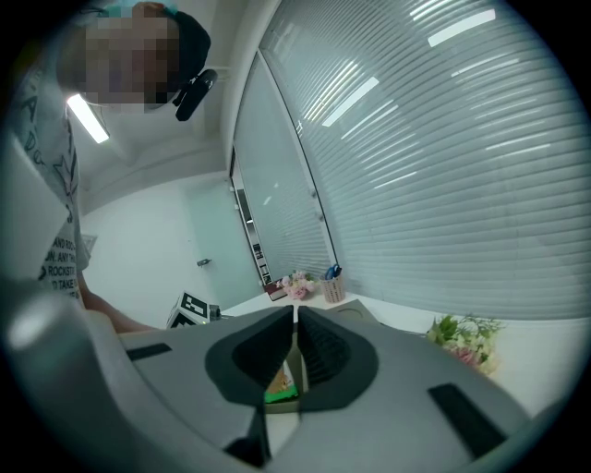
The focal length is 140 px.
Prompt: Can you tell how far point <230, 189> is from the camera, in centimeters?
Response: 214.8

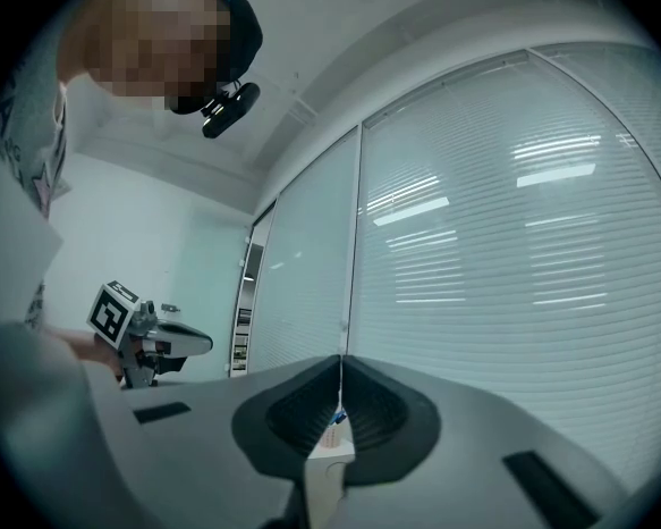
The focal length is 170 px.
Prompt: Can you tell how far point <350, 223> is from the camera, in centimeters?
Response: 73.3

